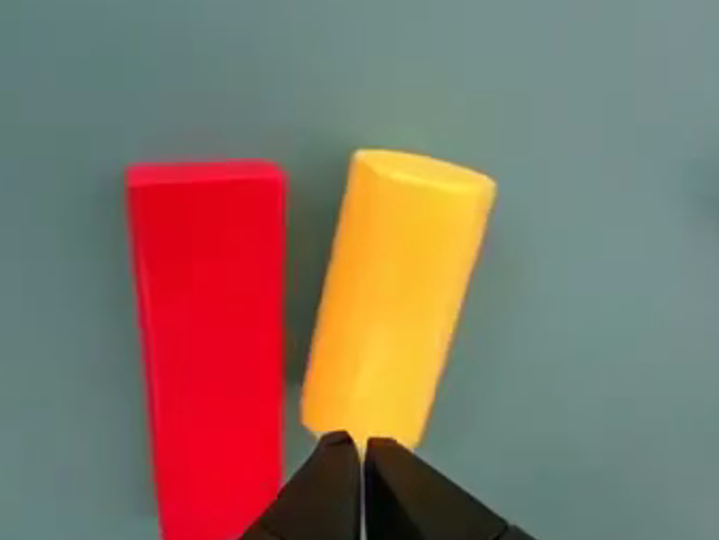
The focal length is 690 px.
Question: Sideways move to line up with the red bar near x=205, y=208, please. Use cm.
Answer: The horizontal offset in the image from the tool tip to the red bar near x=205, y=208 is 2.7 cm to the left.

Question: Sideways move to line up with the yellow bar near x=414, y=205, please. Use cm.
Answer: The horizontal offset in the image from the tool tip to the yellow bar near x=414, y=205 is 1.1 cm to the right.

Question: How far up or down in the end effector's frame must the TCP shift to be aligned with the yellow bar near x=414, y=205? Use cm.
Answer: The gripper's vertical error to the yellow bar near x=414, y=205, expressed in its own frame, is 3.5 cm up.

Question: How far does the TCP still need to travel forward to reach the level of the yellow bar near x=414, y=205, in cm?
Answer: Along where the gripper points, the separation between its tips and the yellow bar near x=414, y=205 is 3.6 cm.

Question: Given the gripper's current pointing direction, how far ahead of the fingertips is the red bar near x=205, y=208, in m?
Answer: Only counting the approach direction, the red bar near x=205, y=208 is forward of the fingertip plane by 0.029 m.

